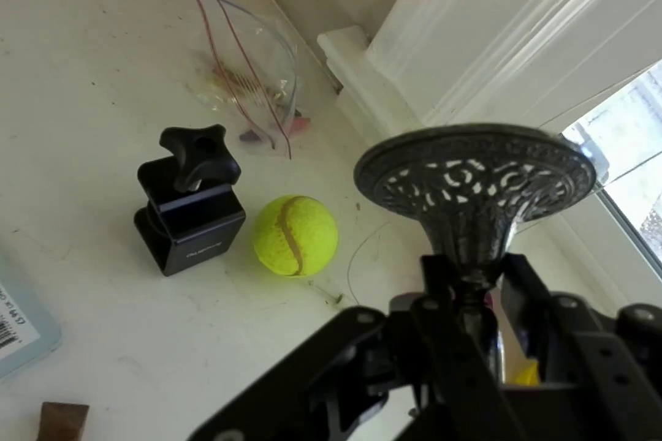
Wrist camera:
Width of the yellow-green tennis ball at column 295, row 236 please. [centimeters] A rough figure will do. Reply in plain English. The yellow-green tennis ball at column 295, row 236 measures 6 centimeters across.
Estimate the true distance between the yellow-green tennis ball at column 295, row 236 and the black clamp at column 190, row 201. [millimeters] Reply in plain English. The distance from the yellow-green tennis ball at column 295, row 236 to the black clamp at column 190, row 201 is 74 millimeters.
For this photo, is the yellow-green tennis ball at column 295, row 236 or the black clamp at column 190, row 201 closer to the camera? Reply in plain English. In the comparison between the yellow-green tennis ball at column 295, row 236 and the black clamp at column 190, row 201, the closer to the camera is the black clamp.
